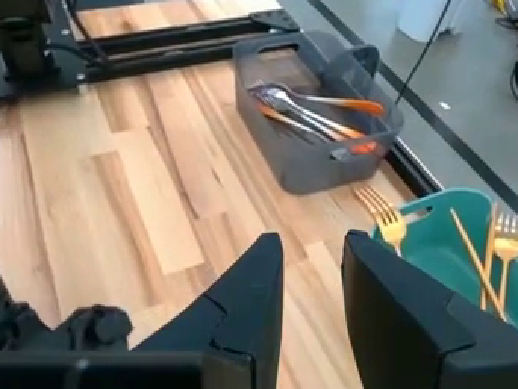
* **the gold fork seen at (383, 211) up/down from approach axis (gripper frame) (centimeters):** down by 13.4
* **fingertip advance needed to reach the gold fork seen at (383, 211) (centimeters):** 29.5
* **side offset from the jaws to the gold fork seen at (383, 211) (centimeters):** right by 8.9
